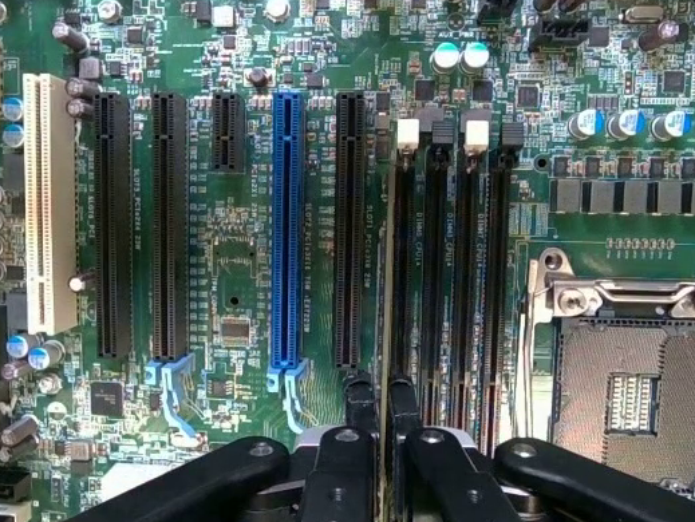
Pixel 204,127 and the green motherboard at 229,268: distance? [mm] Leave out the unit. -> 49
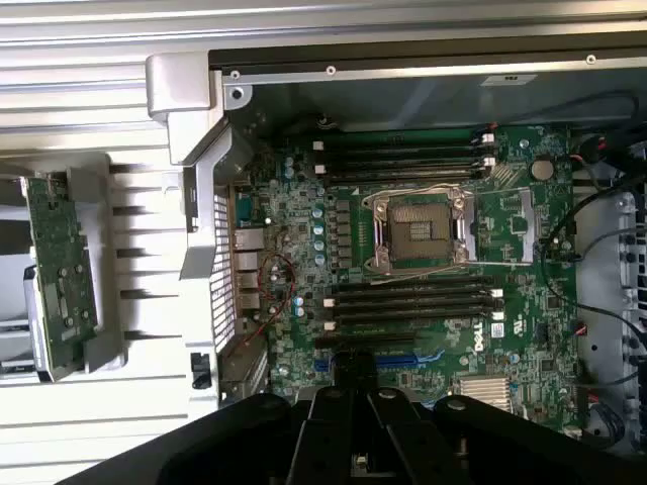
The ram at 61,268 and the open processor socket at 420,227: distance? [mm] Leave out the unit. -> 301
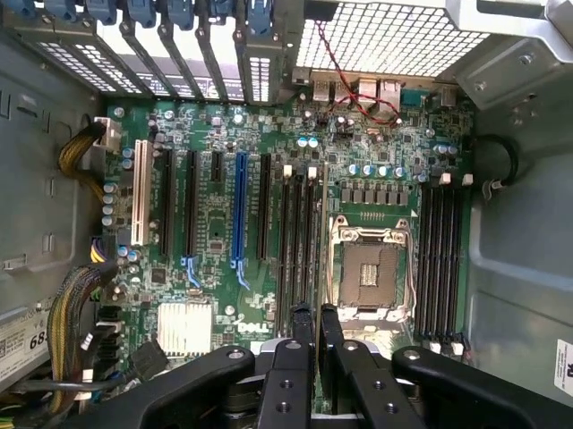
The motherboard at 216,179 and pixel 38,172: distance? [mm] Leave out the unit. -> 122
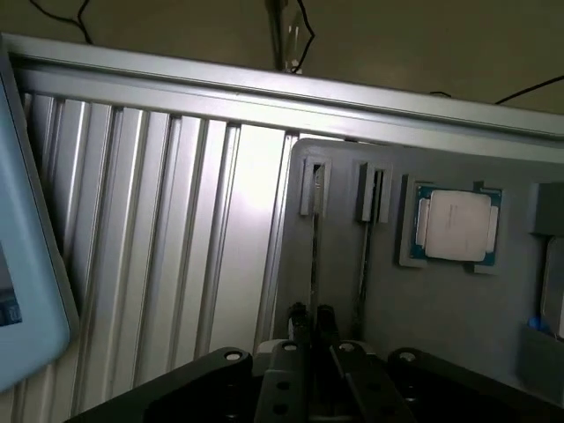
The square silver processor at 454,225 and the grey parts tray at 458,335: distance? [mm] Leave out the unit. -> 74
